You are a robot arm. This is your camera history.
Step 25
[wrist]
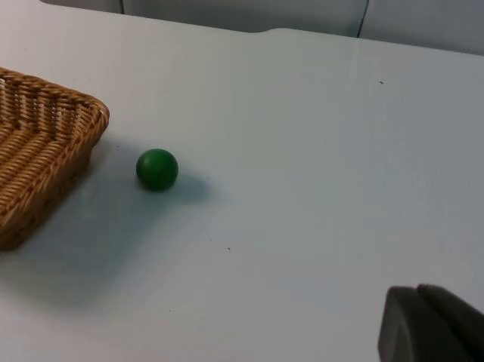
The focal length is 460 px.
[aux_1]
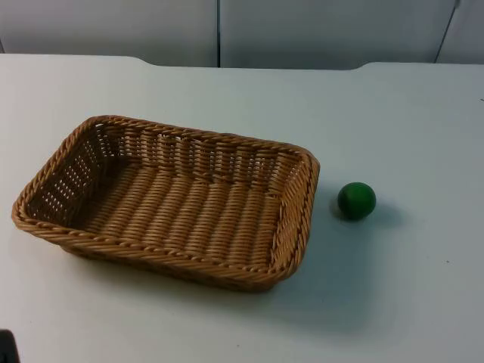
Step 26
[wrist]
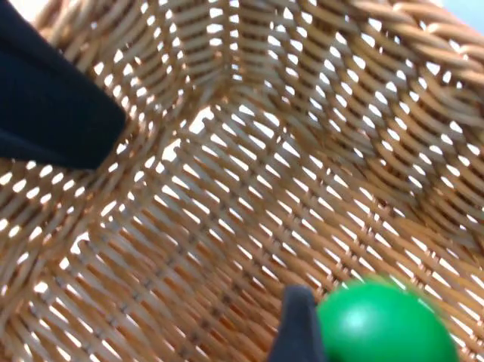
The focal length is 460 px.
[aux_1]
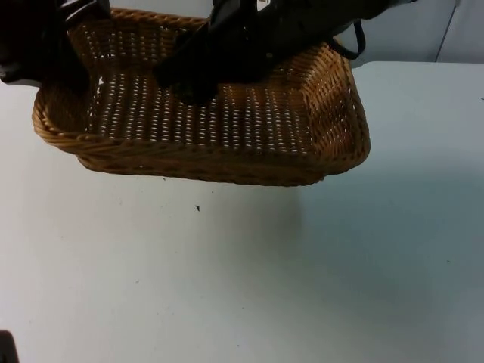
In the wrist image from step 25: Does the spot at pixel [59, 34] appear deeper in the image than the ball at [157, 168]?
yes
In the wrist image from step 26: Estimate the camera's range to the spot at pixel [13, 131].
About 12.7 centimeters from the camera.
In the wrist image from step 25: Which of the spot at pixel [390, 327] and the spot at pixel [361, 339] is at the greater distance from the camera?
The spot at pixel [361, 339] is the more distant one.
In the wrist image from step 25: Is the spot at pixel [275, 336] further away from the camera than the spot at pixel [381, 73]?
no
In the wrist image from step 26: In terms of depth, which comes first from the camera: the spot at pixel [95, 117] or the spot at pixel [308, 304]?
That would be the spot at pixel [308, 304].
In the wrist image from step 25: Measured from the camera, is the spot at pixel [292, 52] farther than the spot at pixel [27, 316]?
yes
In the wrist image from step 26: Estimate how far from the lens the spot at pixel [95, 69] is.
The depth is 15.0 centimeters.
